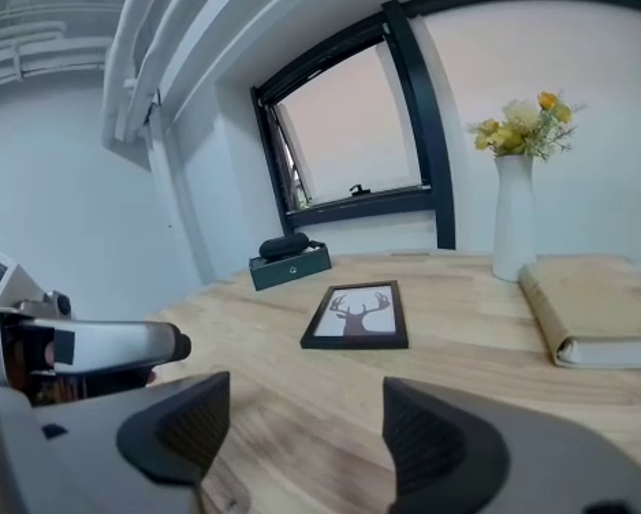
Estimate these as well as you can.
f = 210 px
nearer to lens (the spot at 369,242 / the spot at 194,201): The spot at 369,242
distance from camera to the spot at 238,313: 46.4 centimeters
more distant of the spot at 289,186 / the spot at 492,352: The spot at 289,186
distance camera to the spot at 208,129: 110.1 centimeters
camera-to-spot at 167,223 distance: 140.5 centimeters
